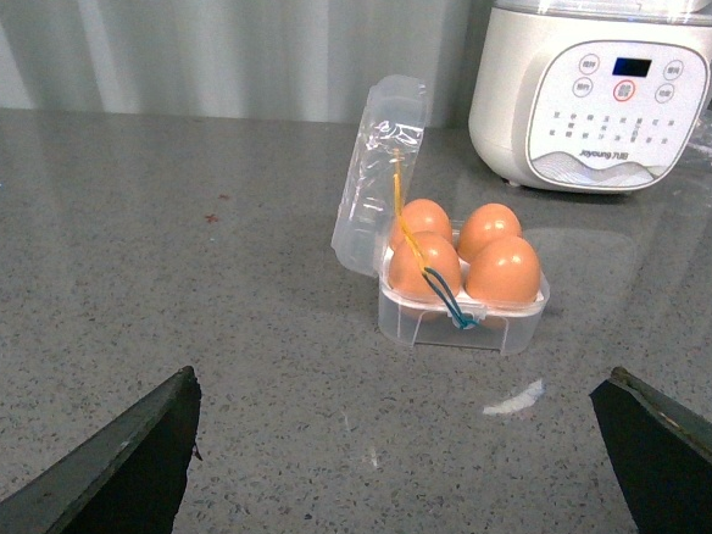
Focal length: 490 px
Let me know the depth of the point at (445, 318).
Around 27.1cm.
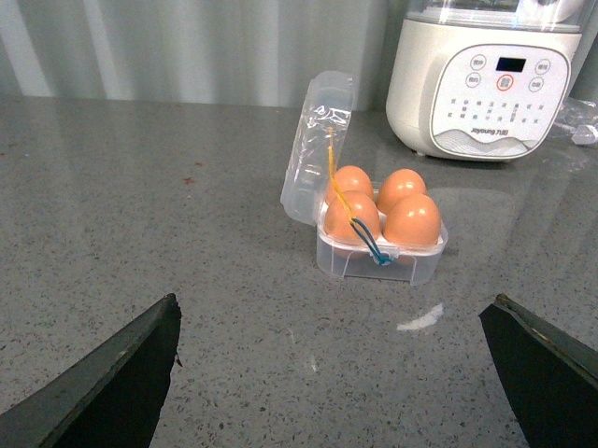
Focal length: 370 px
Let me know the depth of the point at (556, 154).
Around 56.6cm.
